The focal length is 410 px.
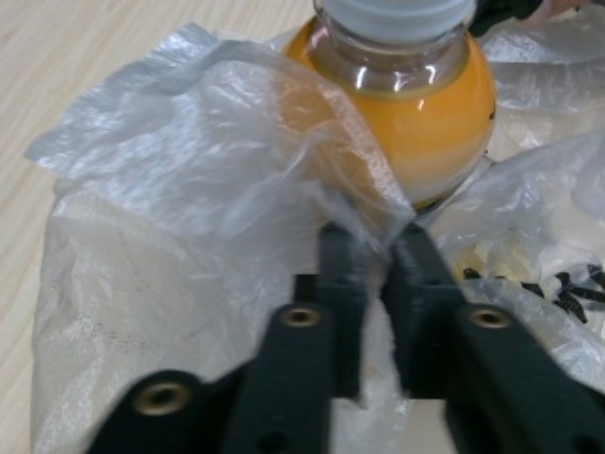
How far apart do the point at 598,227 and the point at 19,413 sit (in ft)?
0.98

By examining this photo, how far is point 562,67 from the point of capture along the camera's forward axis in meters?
0.24

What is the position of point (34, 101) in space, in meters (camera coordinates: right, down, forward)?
(-0.173, -0.082, 0.278)

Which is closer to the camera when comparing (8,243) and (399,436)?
(399,436)

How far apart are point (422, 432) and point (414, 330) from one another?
126 mm

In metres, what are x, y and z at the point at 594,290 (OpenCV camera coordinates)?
(0.144, 0.031, 0.191)

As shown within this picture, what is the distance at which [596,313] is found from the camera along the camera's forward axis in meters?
0.19

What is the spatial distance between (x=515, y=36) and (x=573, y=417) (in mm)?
250

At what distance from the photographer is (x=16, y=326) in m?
0.21

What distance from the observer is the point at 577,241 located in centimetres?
20.7

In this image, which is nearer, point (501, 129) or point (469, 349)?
point (469, 349)

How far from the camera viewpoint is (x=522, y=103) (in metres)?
0.24

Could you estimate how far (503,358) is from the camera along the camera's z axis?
0.06 meters

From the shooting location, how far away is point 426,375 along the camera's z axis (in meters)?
0.08

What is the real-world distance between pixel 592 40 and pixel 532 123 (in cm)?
7.2

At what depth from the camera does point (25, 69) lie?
292mm

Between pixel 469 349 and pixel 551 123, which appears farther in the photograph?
pixel 551 123

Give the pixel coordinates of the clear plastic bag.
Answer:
(195, 190)
